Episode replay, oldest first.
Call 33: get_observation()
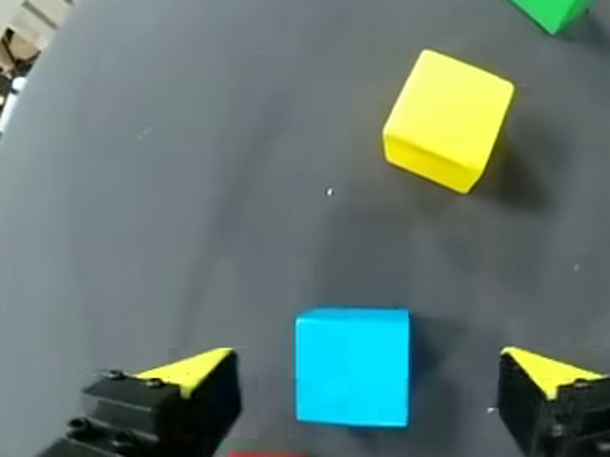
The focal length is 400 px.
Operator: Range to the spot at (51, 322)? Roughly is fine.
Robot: 16 centimetres
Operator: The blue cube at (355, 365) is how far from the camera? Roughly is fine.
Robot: 10 centimetres
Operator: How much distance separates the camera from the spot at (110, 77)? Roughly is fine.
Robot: 17 centimetres
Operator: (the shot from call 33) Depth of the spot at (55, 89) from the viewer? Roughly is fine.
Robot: 18 centimetres
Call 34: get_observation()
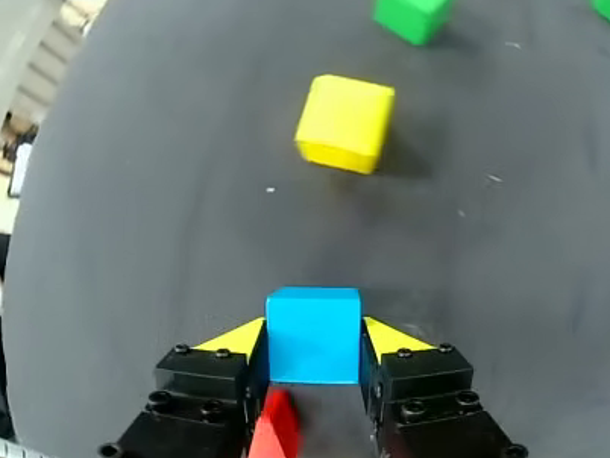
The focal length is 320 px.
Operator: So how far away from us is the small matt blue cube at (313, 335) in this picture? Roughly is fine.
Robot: 10 centimetres
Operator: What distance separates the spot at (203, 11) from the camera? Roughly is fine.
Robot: 17 centimetres
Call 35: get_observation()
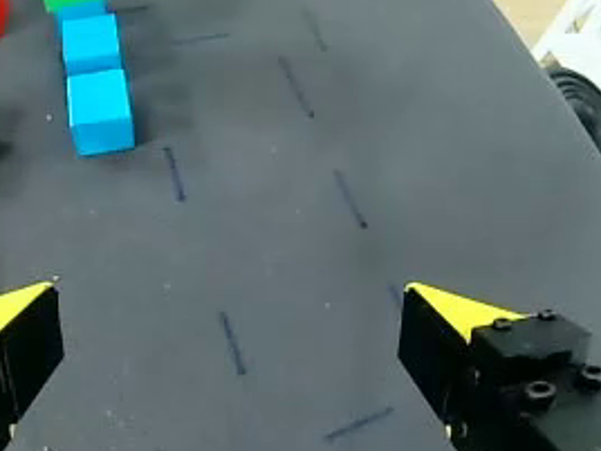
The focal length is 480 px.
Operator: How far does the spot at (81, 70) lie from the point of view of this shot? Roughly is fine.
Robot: 22 centimetres
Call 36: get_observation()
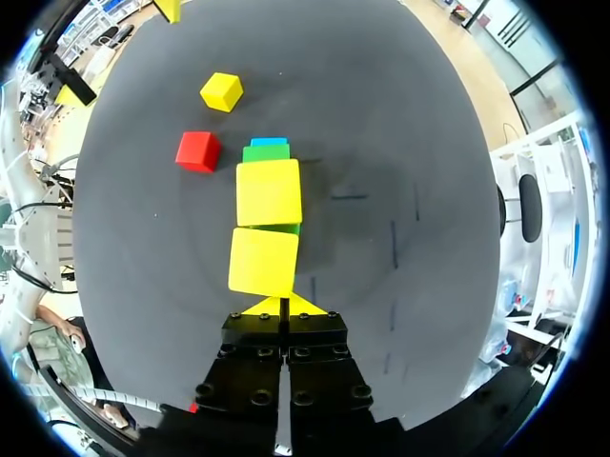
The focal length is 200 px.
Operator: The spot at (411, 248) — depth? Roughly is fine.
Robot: 18 centimetres
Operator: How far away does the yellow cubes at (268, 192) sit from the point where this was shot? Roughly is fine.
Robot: 9 centimetres
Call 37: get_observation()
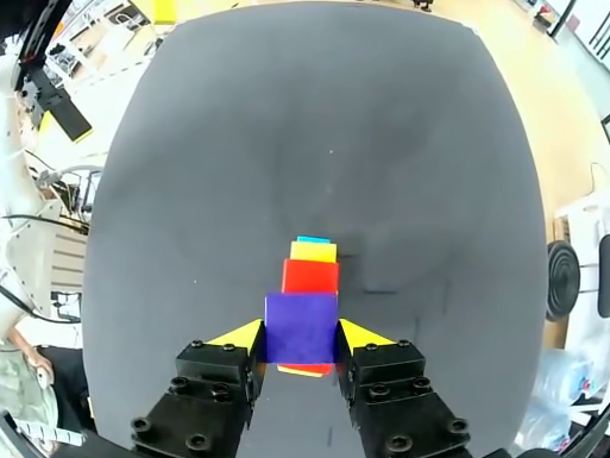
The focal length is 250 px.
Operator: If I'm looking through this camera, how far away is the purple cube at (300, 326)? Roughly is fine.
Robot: 10 centimetres
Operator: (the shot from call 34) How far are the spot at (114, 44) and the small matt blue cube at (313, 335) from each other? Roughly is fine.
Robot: 24 centimetres
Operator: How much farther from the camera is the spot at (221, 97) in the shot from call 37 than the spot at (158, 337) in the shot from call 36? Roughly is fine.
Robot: 14 centimetres
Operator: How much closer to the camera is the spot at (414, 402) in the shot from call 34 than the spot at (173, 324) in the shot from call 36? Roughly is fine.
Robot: 11 centimetres
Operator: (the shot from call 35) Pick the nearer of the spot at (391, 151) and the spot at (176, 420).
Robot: The spot at (176, 420)
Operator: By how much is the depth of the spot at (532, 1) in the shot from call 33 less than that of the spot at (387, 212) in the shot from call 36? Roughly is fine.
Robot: 6 centimetres
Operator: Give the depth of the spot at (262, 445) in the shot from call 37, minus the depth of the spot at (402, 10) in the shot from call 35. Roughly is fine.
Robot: -11 centimetres
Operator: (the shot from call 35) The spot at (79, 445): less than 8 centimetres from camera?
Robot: Nope
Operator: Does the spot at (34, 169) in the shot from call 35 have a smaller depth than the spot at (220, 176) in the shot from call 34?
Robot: Nope
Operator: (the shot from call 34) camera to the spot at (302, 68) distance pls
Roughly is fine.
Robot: 15 centimetres
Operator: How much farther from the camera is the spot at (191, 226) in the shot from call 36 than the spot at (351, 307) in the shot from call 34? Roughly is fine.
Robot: 8 centimetres
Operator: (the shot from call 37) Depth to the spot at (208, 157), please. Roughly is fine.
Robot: 29 centimetres
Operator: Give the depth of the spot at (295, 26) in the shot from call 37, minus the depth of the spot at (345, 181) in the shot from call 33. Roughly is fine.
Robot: 20 centimetres
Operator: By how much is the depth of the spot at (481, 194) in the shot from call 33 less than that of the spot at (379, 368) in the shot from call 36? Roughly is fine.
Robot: 5 centimetres
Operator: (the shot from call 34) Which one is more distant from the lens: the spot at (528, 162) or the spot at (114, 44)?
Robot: The spot at (114, 44)
